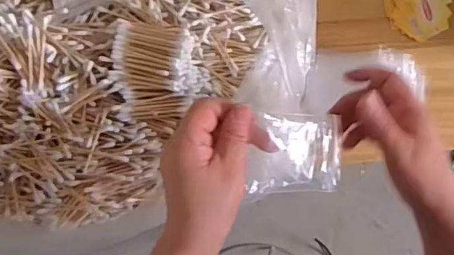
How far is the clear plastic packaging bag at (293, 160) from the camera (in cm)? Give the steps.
Edge pixels: (248, 155), (340, 155)
Real span ≈ 7.7 cm
Apparent span = 340 - 248 = 92 px
Focal length ≈ 480 px
Depth = focal length · real span / apparent span = 480 · 7.7 / 92 = 40.2 cm
